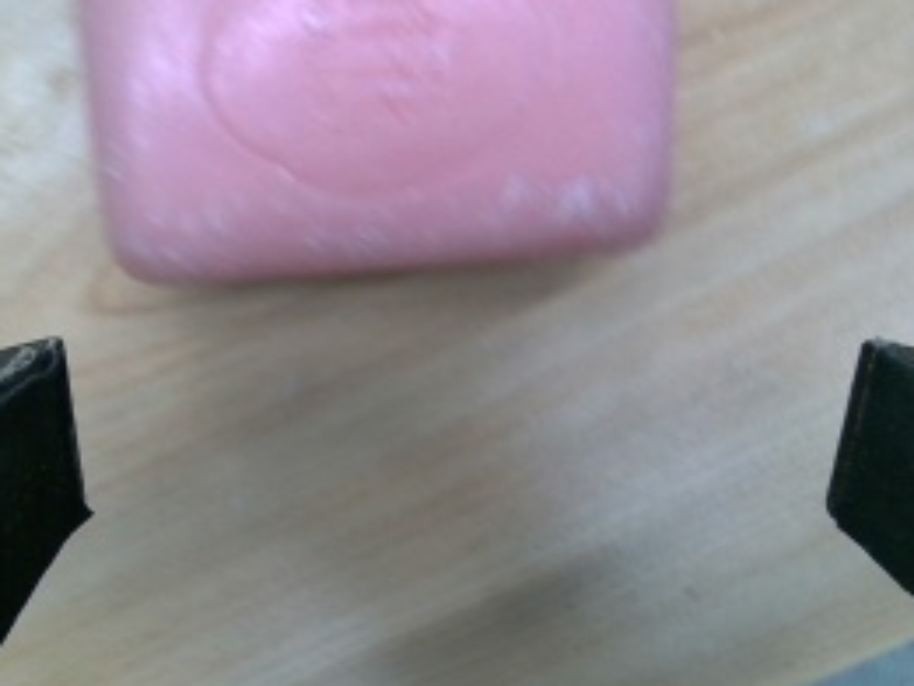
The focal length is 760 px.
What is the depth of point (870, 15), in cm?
11.9
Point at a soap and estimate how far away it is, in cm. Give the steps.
Pixel: (376, 99)
Endpoints: (89, 108), (670, 108)
Size in pixels = 670 - 89 = 581 px
Physical size ≈ 7.7 cm
Distance from the camera = focal length * physical size / size in pixels = 760 * 7.7 / 581 = 10.1 cm
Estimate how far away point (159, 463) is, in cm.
13.8
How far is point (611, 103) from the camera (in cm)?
9.6
